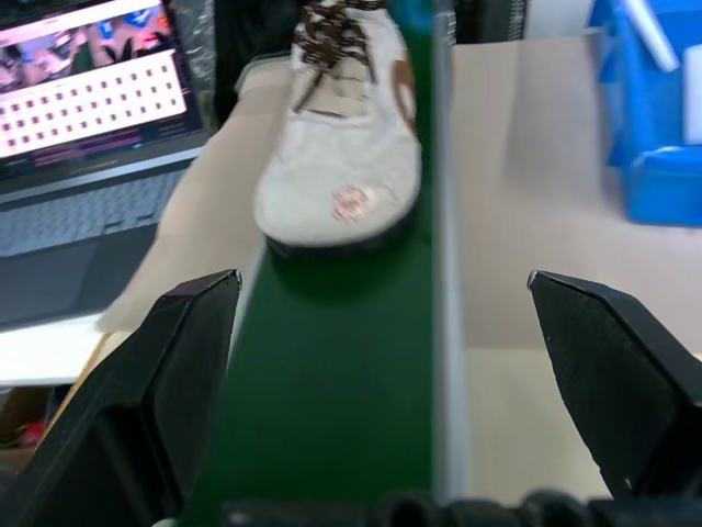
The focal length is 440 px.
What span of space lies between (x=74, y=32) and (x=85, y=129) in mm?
110

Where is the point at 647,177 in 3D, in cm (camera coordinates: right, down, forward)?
(17.7, -5.3, 25.7)

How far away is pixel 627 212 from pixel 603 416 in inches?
10.16

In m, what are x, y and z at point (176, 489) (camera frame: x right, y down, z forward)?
(-0.028, 0.035, 0.068)

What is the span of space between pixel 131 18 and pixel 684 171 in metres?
0.564

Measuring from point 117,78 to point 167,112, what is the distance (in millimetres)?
66

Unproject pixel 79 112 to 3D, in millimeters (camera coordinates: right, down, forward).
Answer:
(-340, -192, 538)

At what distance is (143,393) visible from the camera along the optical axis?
6.0 cm

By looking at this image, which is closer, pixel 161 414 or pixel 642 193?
pixel 161 414

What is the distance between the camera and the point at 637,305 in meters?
0.077

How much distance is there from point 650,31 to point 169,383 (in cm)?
43.7

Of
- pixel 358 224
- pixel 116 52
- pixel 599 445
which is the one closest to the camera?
pixel 599 445

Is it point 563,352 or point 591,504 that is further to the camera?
point 563,352

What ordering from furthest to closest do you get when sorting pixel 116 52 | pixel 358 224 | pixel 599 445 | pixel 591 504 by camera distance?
pixel 116 52 > pixel 358 224 > pixel 599 445 > pixel 591 504

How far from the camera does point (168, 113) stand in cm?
55.2

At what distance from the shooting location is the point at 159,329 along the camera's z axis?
7.1 centimetres

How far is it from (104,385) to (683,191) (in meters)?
0.310

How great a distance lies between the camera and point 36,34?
494 mm

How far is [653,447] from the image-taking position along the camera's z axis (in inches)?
2.55

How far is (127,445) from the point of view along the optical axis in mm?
61

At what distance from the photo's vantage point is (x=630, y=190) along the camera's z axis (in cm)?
27.7

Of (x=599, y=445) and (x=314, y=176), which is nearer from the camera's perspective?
(x=599, y=445)

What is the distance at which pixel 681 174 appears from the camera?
0.247 meters
